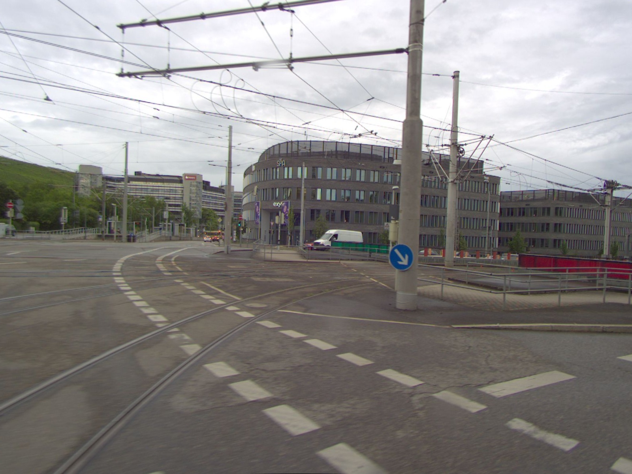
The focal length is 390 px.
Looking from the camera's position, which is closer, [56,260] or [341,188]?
[56,260]

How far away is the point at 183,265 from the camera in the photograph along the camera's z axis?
13.0 metres

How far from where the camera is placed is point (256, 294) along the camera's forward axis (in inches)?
321

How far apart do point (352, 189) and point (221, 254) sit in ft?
169

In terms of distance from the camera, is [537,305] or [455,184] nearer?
[537,305]

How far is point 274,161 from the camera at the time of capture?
7195 centimetres

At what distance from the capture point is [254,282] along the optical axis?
1009cm

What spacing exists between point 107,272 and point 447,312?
24.9 ft

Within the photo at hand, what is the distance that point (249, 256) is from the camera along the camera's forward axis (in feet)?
70.5

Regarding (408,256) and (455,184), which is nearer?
(408,256)

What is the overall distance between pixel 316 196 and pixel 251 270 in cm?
5722

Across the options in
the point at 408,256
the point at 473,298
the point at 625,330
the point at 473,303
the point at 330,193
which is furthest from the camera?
the point at 330,193

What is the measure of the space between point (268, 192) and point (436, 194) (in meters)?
32.8

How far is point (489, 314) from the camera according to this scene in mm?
7528

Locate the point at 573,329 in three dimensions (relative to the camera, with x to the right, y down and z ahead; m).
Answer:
(4.48, 1.54, 6.94)

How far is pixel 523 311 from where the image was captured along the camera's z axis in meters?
8.62

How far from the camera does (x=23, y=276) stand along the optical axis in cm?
693

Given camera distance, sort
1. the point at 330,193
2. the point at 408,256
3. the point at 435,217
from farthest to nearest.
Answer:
the point at 435,217
the point at 330,193
the point at 408,256

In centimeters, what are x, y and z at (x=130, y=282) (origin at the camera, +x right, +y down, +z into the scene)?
(-374, 88, 769)

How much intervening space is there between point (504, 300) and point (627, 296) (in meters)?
7.60

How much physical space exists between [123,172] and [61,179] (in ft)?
21.1

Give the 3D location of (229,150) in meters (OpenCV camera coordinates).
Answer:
(-5.91, -5.67, 26.39)

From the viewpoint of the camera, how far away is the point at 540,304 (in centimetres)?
1044
